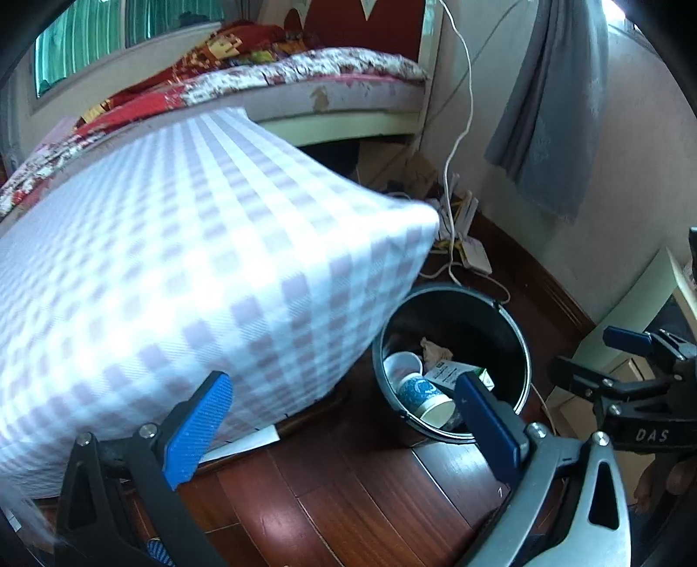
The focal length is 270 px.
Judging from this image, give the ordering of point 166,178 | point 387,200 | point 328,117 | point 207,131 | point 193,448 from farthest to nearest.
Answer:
point 328,117, point 207,131, point 166,178, point 387,200, point 193,448

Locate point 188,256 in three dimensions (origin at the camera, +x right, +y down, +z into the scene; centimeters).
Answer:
(-8.8, -2.4, 13.6)

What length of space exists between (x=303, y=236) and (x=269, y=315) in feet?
0.159

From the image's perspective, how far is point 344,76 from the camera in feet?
1.886

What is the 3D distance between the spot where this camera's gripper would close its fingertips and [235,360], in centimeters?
6.7

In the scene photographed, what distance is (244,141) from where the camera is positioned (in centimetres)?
25.5

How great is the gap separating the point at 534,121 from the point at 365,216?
633 mm

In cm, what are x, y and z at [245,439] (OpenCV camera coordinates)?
(-15.1, 22.5, 36.2)

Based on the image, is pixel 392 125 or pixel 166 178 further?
pixel 392 125

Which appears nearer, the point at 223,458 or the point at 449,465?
the point at 223,458

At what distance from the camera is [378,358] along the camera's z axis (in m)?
0.316

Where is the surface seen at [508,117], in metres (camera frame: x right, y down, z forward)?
(0.418, -0.449, 0.448)

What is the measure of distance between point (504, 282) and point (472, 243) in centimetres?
16.7

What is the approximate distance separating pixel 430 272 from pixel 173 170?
683 mm

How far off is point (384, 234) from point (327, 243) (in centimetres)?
3.9

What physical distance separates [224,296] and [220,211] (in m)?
0.072

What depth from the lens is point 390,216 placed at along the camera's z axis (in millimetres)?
168

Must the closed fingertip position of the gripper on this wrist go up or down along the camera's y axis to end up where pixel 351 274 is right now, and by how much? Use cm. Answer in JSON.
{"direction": "up", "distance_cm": 4.9}

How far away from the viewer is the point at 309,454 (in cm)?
44.4

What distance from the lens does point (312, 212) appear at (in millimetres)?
160

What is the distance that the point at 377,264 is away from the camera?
0.568 ft

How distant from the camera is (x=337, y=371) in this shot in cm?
29.4

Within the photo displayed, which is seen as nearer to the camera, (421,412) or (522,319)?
(421,412)

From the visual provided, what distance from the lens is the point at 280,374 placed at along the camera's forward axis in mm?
208

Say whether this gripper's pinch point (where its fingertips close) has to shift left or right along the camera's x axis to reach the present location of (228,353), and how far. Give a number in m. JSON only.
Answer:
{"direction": "left", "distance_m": 0.064}

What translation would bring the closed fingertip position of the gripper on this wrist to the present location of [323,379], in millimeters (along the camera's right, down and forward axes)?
(-19, 55, 155)

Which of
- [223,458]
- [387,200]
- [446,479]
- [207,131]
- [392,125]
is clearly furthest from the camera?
[392,125]
